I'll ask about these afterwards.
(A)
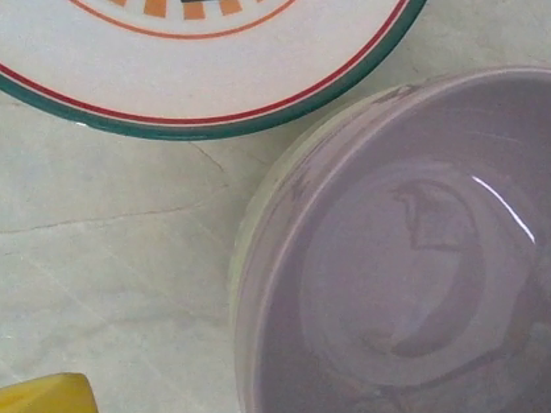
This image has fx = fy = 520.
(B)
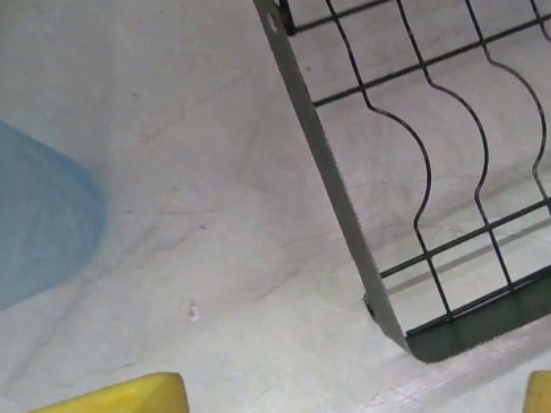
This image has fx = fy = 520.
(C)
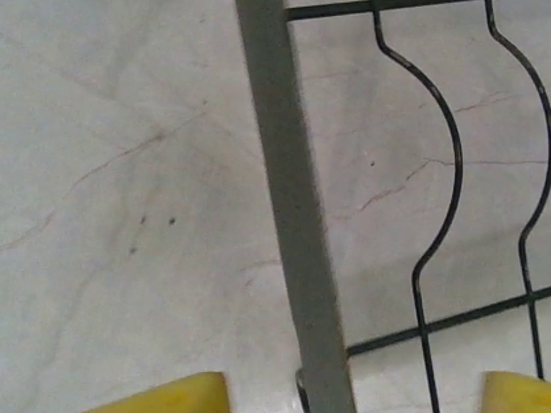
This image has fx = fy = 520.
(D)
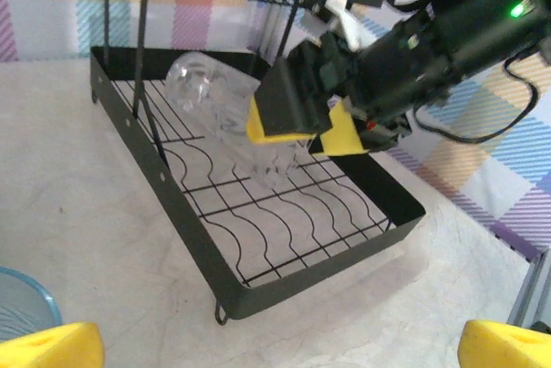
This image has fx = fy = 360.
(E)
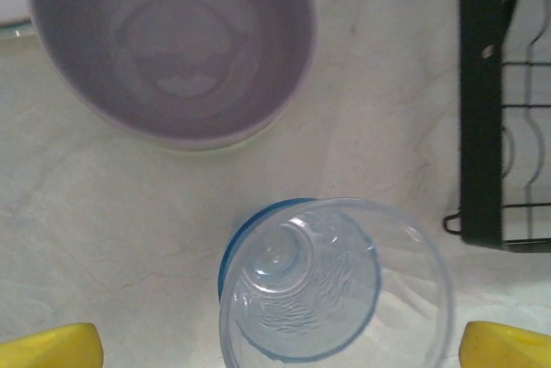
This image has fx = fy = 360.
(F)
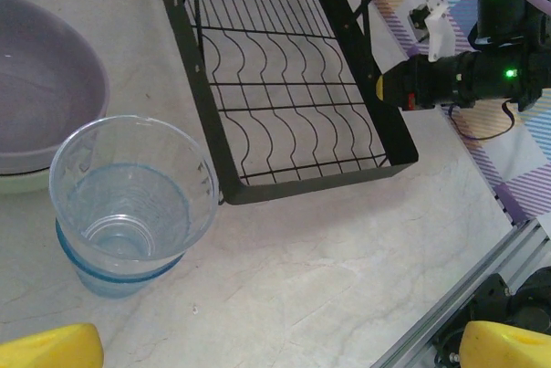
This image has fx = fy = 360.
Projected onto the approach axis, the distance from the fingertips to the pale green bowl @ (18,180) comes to 18.6 centimeters.
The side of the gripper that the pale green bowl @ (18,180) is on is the left.
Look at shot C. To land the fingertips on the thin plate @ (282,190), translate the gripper 1.9 centimeters to the left, 1.3 centimeters up and 6.2 centimeters forward.
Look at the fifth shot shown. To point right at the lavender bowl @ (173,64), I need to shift 7.4 centimeters to the left and 5.2 centimeters up.
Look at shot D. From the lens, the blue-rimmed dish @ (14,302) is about 17.5 centimeters away.
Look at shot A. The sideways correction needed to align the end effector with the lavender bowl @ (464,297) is 4.7 centimeters to the right.
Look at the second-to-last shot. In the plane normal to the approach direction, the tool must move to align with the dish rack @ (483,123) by 16.0 centimeters to the right and 0.9 centimeters up.
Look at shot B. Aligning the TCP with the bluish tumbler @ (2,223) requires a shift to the left.
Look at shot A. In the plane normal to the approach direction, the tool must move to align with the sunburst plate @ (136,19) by 7.6 centimeters to the left and 5.2 centimeters up.
